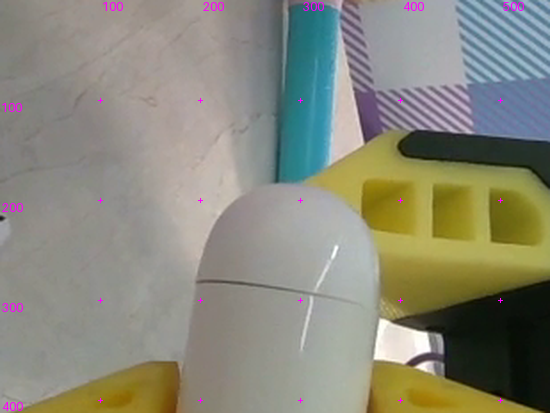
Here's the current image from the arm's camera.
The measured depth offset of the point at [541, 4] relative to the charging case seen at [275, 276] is 498 millimeters.
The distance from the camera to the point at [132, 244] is 338 millimeters.
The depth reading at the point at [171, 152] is 364 millimeters.
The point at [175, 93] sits 365 millimeters from the camera.
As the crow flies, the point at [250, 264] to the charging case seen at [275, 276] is 3 millimeters.
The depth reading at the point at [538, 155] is 135 millimeters.
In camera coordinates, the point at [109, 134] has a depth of 321 millimeters.
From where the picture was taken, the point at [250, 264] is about 74 millimeters away.
